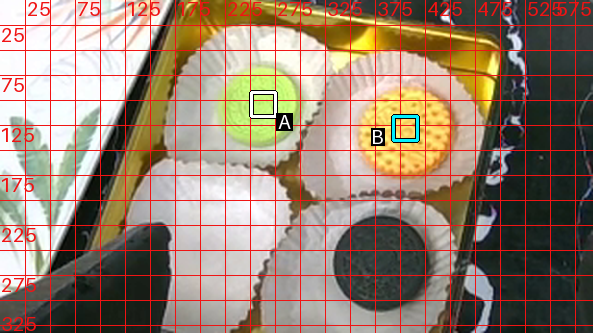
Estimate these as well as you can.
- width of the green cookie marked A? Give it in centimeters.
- 4.5 centimeters.
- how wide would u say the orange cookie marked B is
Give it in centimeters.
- 4.8 centimeters.
